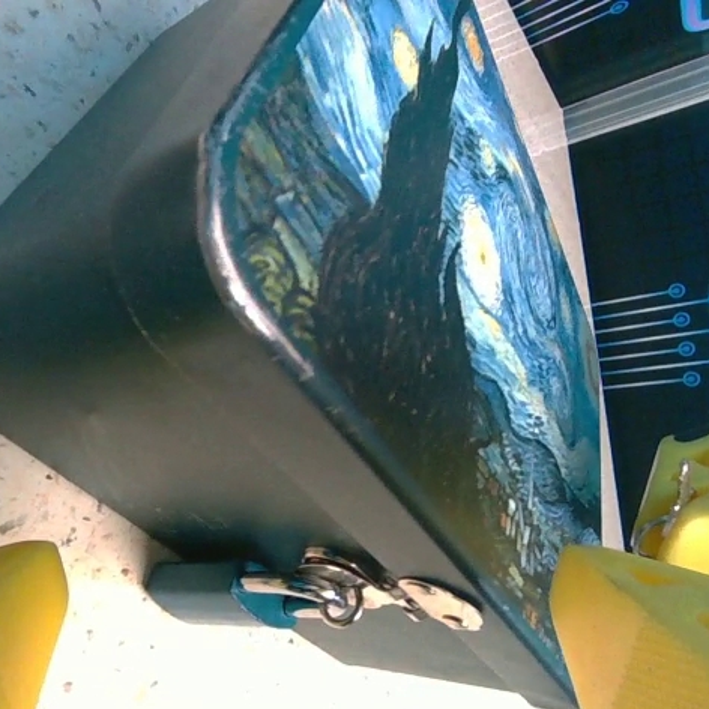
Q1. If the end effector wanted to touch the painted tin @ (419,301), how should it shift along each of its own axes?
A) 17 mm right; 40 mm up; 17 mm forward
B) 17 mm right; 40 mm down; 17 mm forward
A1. A) 17 mm right; 40 mm up; 17 mm forward

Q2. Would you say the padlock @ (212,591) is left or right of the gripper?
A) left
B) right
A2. A) left

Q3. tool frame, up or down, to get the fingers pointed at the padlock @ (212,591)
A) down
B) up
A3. A) down

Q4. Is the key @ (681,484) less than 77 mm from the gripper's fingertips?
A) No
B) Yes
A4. A) No

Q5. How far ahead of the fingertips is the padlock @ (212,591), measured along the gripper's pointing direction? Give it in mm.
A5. 18 mm

